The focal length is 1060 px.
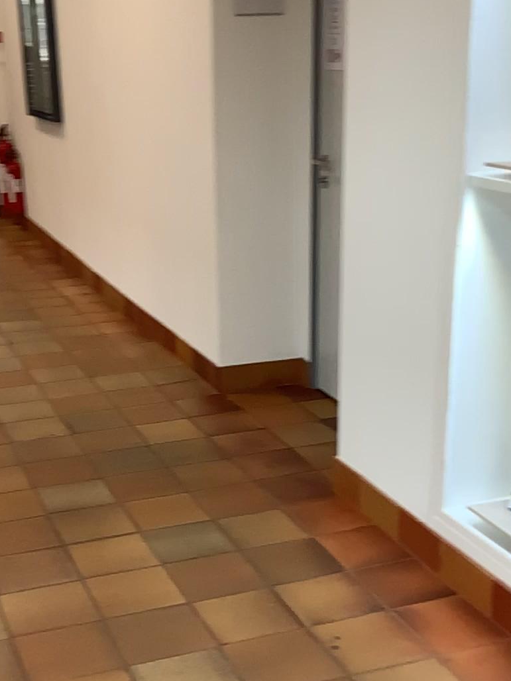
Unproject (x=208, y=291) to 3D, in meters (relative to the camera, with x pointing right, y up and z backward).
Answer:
(-0.21, 0.22, -4.78)

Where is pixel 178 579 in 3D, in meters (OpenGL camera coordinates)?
(-0.23, -0.70, -3.05)

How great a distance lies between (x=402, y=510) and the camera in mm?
3421

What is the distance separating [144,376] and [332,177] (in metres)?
1.27

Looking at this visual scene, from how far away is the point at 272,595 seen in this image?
2977 mm

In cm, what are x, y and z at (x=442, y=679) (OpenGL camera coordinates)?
(46, -84, -258)

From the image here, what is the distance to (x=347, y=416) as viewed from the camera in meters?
3.62

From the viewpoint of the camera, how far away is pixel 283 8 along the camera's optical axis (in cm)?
437

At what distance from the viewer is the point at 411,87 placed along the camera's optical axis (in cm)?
310

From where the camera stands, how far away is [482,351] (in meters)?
2.97

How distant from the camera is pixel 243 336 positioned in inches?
187

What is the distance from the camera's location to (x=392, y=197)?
10.7ft

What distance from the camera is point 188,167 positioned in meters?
5.01
